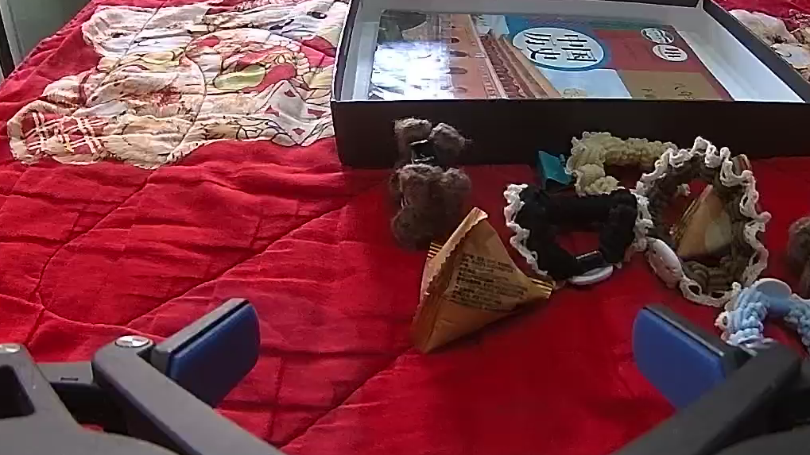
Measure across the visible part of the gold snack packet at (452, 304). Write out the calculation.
Actual size ≈ 5.2 cm
Edge pixels: (412, 342), (509, 254)
Size in pixels = √((509 − 412)² + (342 − 254)²) = 131 px
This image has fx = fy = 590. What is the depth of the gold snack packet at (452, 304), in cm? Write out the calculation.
Distance = focal length × actual size ÷ size in pixels = 590 × 5.2 ÷ 131 = 23.4 cm
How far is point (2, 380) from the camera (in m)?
0.072
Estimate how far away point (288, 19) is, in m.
0.497
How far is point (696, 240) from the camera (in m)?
0.265
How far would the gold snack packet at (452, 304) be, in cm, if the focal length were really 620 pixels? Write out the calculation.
Distance = focal length × actual size ÷ size in pixels = 620 × 5.2 ÷ 131 = 24.6 cm
